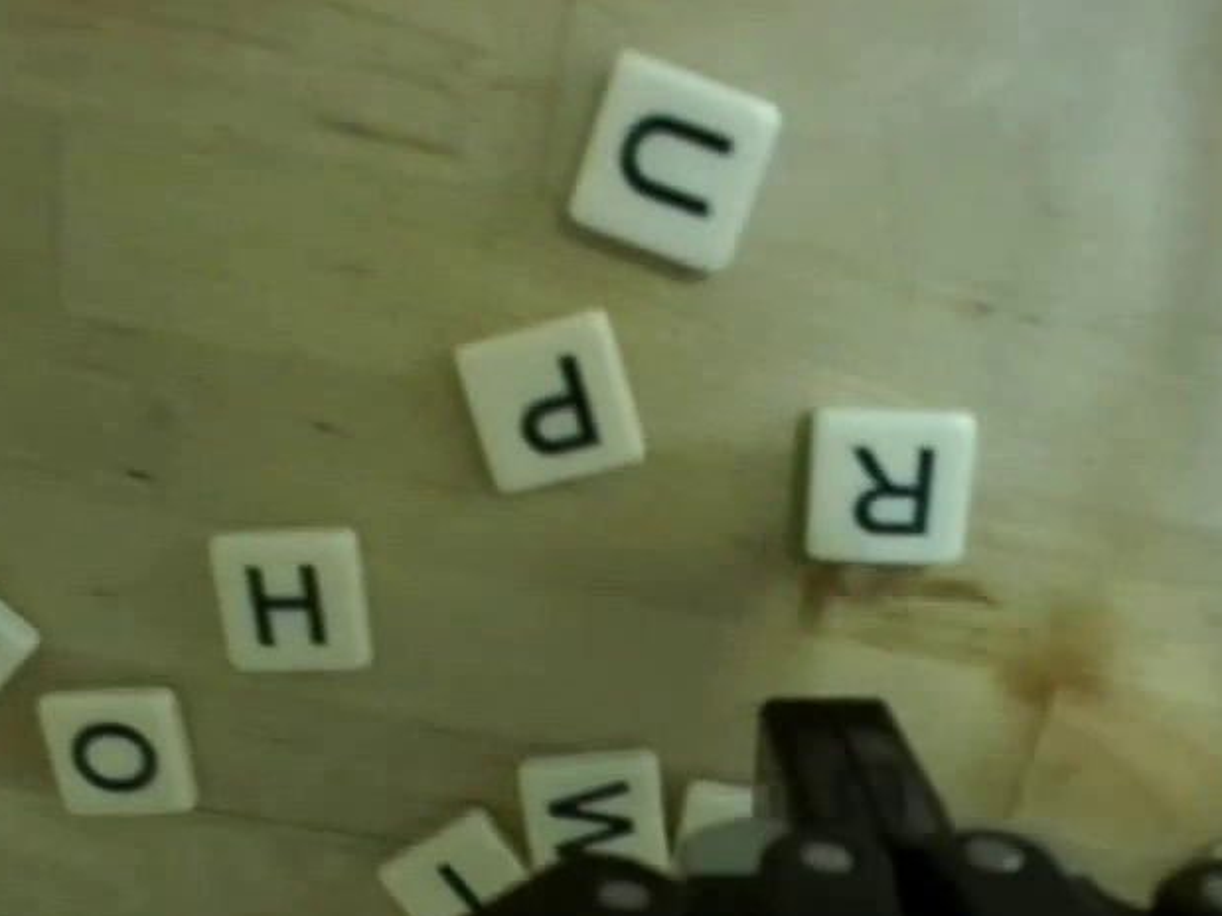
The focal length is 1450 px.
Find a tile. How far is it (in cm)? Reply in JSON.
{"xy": [680, 143], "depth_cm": 15.7}
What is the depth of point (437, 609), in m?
0.189
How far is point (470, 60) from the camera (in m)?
0.159
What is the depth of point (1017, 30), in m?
0.153
